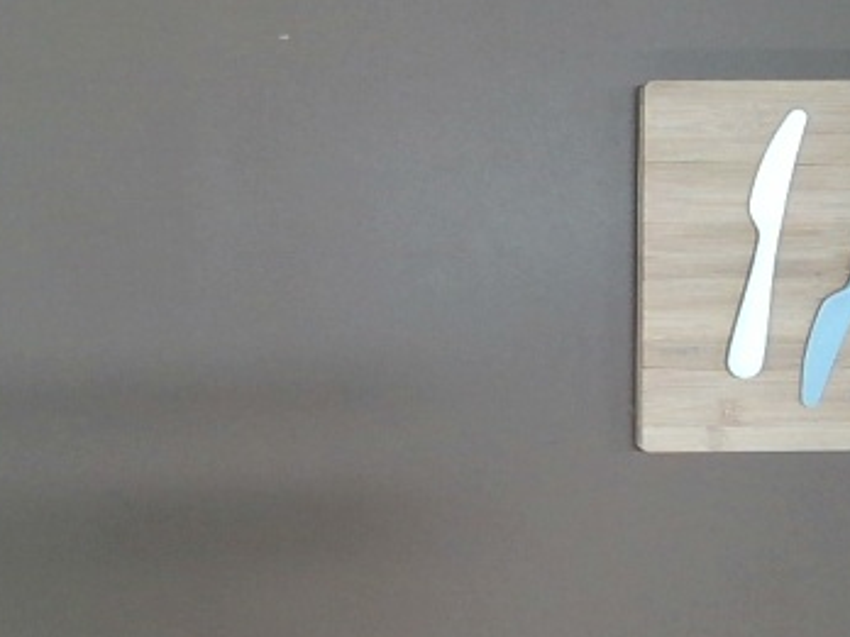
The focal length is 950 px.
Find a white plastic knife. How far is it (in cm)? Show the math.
Pixel: (770, 186)
Edges: (739, 377), (785, 118)
Size in pixels = sqrt((785 - 739)^2 + (377 - 118)^2) = 263 px
Actual size: about 16.7 cm
Depth = focal length * actual size / size in pixels = 950 * 16.7 / 263 = 60.3 cm
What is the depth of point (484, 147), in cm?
61.1
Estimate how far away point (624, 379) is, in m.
0.62
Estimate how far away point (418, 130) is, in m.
0.61
